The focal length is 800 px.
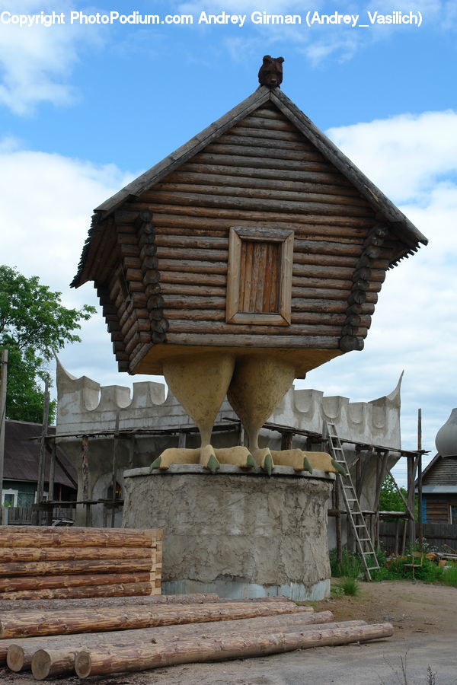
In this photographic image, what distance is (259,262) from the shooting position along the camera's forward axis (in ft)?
34.6

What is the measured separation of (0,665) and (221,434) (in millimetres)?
15023

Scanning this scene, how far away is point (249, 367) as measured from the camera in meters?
11.0

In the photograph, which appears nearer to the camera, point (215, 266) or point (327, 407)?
point (215, 266)

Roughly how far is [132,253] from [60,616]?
183 inches

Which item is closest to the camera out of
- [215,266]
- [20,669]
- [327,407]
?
[20,669]

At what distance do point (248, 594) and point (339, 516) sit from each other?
33.7 feet

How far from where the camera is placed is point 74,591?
9188 millimetres

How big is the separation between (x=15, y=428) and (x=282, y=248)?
26.0 m

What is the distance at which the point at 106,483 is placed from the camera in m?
24.7

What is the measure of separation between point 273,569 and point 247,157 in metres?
5.49

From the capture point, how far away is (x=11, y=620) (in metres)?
7.20

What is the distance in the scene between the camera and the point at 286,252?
10.5 metres

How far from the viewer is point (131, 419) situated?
2319 cm

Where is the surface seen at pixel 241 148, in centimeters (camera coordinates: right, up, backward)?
(17, 258, -1062)

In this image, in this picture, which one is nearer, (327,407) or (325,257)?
(325,257)

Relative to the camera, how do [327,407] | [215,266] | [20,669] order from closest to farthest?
[20,669] < [215,266] < [327,407]

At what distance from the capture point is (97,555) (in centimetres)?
966

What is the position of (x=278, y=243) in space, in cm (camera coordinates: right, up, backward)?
(66, 131, -1057)

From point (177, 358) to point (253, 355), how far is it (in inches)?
40.8

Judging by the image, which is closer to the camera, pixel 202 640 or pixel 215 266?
pixel 202 640

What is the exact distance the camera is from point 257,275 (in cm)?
1051

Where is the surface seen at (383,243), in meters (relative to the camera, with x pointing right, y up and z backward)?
(2.11, 1.34, -10.88)
